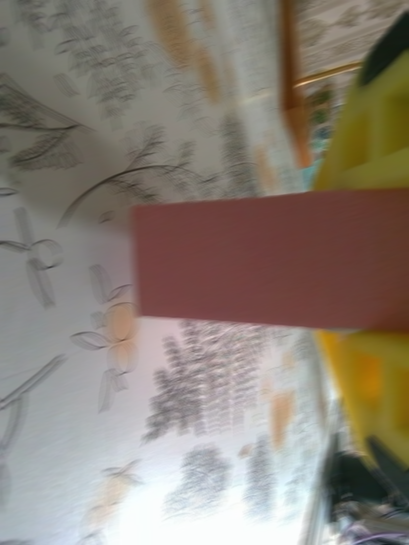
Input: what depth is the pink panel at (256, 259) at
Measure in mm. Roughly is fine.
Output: 73
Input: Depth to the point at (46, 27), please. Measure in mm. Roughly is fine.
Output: 79
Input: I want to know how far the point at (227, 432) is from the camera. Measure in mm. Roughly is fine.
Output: 155
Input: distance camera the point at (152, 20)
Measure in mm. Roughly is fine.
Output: 126
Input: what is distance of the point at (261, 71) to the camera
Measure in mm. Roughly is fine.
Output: 299
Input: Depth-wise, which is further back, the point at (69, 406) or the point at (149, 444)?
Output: point at (149, 444)
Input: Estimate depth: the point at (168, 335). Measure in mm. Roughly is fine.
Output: 116
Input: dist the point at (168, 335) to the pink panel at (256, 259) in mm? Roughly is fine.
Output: 55
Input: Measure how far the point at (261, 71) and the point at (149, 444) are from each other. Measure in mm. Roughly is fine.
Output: 314
